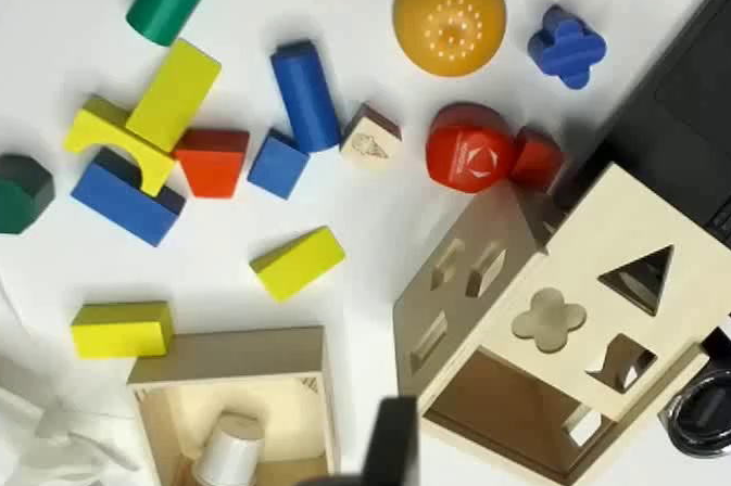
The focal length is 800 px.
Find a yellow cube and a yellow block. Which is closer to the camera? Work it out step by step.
Yellow cube: pixel (292, 265), depth ~ 56.1 cm
Yellow block: pixel (186, 75), depth ~ 49.5 cm
Comparison: 49.5 < 56.1
Closer to the camera: yellow block
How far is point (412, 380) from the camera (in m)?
0.493
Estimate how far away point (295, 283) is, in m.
0.567
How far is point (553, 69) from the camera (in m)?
0.491
